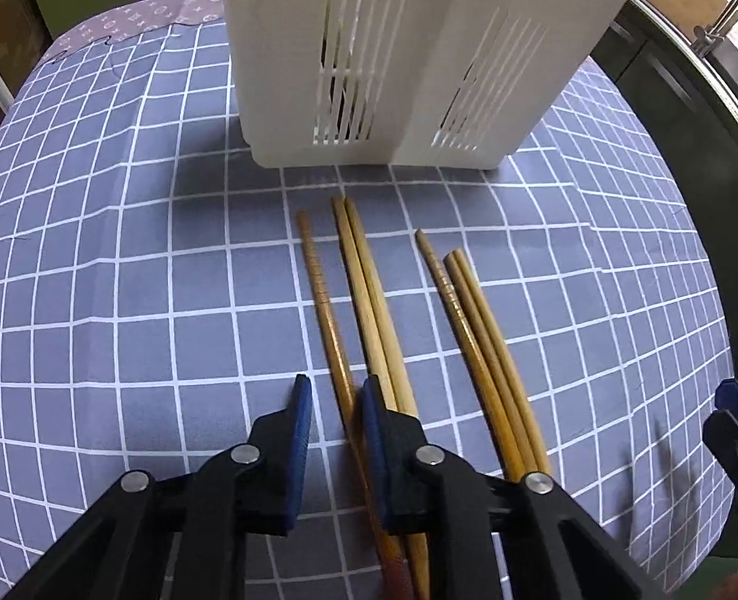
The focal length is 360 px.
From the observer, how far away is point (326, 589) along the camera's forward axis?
105 mm

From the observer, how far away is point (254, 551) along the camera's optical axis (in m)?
0.106

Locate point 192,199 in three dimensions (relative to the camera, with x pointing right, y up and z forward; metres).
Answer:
(-0.080, 0.046, 0.145)

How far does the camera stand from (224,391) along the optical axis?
12.4cm

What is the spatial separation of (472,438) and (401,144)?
131mm

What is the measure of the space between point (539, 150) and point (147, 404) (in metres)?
0.253

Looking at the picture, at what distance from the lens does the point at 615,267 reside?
18.3 centimetres

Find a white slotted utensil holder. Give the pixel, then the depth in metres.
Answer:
(397, 35), 0.093 metres

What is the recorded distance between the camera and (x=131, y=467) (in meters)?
0.106

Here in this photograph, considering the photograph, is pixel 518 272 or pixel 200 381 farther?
pixel 518 272

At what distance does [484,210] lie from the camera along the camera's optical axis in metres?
0.172

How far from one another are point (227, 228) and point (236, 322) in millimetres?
43

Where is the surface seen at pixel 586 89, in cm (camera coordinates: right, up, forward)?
(21.9, 20.2, 25.7)

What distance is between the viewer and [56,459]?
9.6 centimetres

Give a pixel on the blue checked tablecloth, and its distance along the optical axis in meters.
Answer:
(106,279), 0.126 meters

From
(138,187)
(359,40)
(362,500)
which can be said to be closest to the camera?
(359,40)

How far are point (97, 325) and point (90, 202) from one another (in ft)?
0.222

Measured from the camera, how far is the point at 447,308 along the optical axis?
0.151 meters

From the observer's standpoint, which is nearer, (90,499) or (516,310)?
(90,499)
